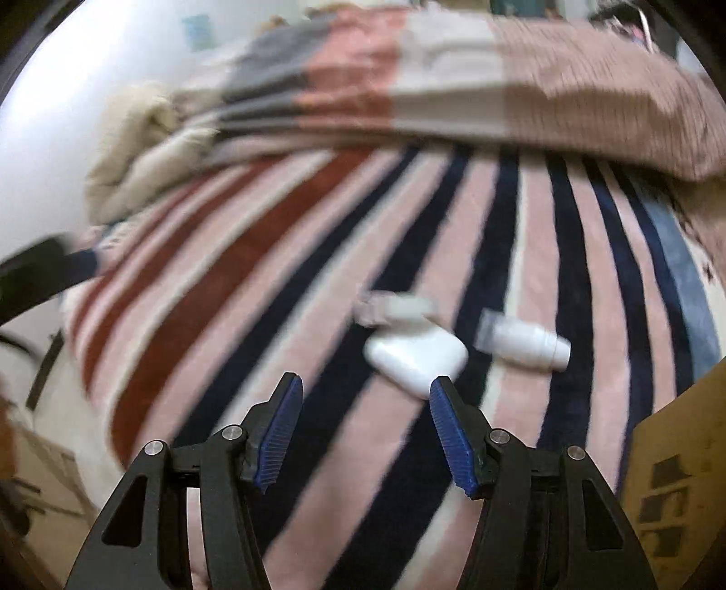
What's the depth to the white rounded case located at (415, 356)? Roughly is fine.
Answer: 15 centimetres
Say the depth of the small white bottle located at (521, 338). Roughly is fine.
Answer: 14 centimetres
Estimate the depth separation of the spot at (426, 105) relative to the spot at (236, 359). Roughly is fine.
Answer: 12 centimetres
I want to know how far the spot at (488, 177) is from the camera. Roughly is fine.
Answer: 28 centimetres
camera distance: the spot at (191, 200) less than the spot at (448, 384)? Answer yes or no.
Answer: No
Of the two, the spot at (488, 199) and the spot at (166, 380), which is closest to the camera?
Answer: The spot at (166, 380)
